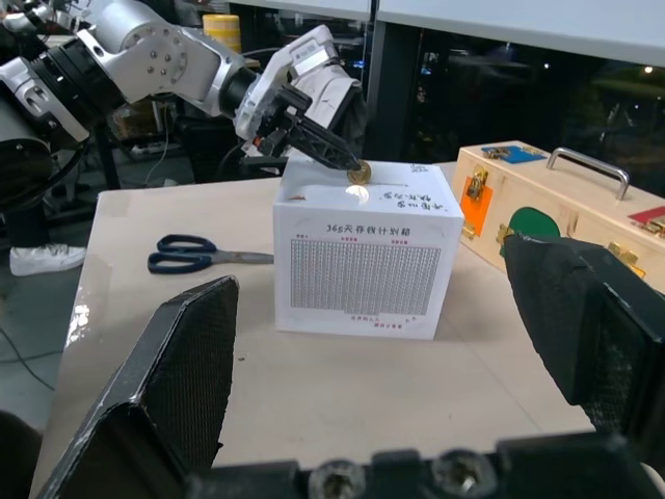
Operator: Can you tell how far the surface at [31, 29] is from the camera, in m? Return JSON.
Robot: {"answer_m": 0.302}
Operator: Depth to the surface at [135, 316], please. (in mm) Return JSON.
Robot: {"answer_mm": 400}
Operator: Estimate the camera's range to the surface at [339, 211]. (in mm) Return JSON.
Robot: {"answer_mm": 358}
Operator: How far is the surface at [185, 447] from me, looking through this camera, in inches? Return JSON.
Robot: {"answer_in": 2.7}
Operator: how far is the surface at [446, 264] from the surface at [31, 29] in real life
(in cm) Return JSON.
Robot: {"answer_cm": 37.8}
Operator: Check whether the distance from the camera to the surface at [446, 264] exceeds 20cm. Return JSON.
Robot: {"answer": true}
